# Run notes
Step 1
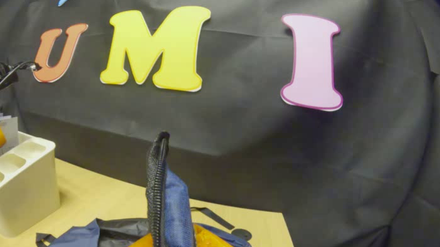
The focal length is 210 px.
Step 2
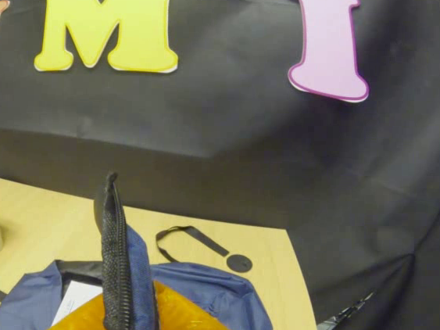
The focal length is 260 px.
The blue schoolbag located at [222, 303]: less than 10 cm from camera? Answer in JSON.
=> {"estimate": false}
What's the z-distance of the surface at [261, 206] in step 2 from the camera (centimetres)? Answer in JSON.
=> {"estimate_cm": 57.5}
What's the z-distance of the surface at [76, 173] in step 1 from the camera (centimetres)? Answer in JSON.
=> {"estimate_cm": 54.5}
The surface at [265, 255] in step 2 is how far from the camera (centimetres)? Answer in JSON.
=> {"estimate_cm": 51.8}
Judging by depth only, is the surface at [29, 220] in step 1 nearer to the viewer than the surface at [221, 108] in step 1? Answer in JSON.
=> {"estimate": true}
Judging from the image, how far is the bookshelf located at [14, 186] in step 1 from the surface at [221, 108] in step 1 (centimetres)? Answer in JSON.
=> {"estimate_cm": 52.5}
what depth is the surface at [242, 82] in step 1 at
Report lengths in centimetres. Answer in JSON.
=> {"estimate_cm": 51.3}
